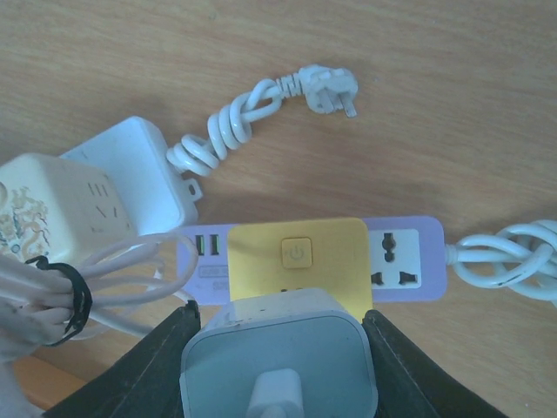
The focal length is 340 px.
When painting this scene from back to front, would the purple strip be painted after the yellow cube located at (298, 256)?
no
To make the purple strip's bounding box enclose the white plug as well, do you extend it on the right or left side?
right
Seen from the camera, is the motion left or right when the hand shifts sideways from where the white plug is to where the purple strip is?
left
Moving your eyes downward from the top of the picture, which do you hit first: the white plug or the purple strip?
the white plug
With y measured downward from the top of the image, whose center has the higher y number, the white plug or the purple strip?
the purple strip
